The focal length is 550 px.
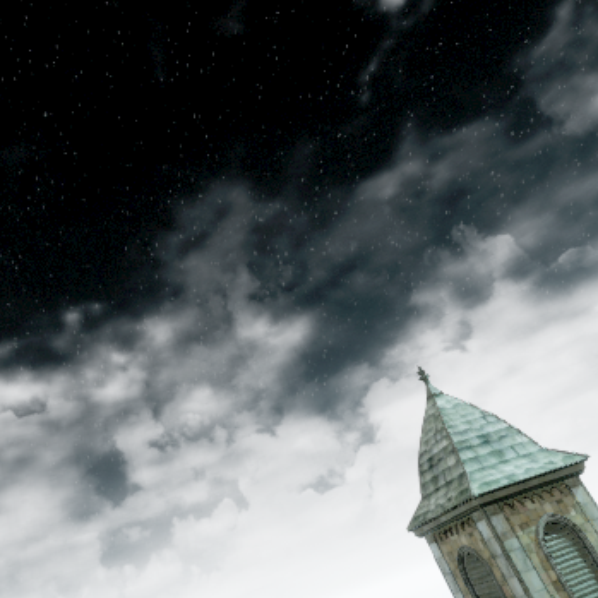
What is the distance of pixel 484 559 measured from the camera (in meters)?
22.8

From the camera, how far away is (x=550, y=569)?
71.3 ft

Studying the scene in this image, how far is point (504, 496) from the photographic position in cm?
2276

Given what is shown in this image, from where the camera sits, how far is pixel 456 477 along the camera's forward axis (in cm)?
2424

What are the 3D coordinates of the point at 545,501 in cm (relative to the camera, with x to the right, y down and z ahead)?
(937, 838, 2340)

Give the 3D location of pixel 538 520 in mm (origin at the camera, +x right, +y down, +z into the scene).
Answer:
(8906, 8918, 22813)

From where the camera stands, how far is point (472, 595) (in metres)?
23.8

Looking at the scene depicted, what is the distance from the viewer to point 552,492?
23732 millimetres

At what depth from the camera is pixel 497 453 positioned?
24702 millimetres

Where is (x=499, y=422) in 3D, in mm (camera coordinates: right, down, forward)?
(8542, 5939, 26175)

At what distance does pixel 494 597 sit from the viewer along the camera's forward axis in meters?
22.8

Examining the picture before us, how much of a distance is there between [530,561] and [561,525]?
2.26 m

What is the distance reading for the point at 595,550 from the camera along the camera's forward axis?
2263 cm
